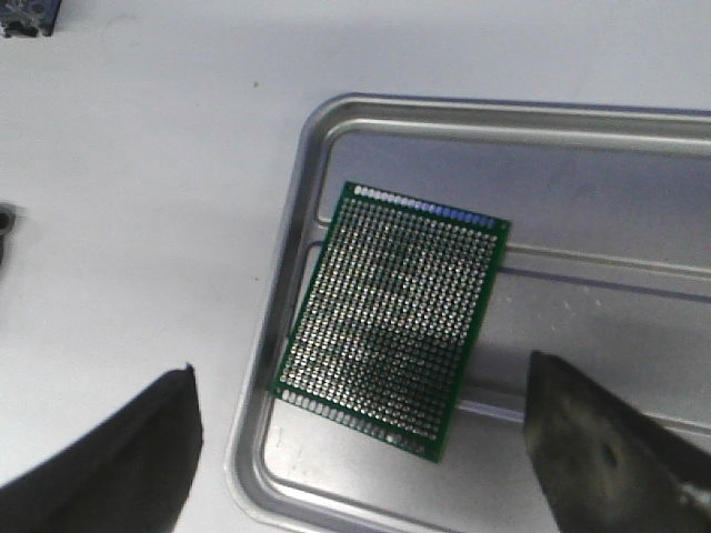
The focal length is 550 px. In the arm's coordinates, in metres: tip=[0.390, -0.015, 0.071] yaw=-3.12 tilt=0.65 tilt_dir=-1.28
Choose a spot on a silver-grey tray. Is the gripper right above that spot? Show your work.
Silver-grey tray: pixel (603, 189)
Spot straight below the gripper: (405, 402)
Offset right in the picture ≈ 0.067 m
Offset up in the picture ≈ 0.066 m
Picture right, in the arm's axes = (cos(yaw), sin(yaw)) = (cos(-3.12), sin(-3.12)) = (-1.000, -0.022)
Picture up, in the arm's axes = (-sin(yaw), cos(yaw)) = (0.022, -1.000)
Move = offset right · picture right + offset up · picture up = 0.067 · (-1.000, -0.022) + 0.066 · (0.022, -1.000) = (-0.066, -0.067) m
New position = tip + move = (0.390, -0.015) + (-0.066, -0.067) = (0.324, -0.082) m
Distance to move = √((-0.066)² + (-0.067)²) = 0.094 m
Lined up (within 0.02 m)? 0.094 ≥ 0.02, so no
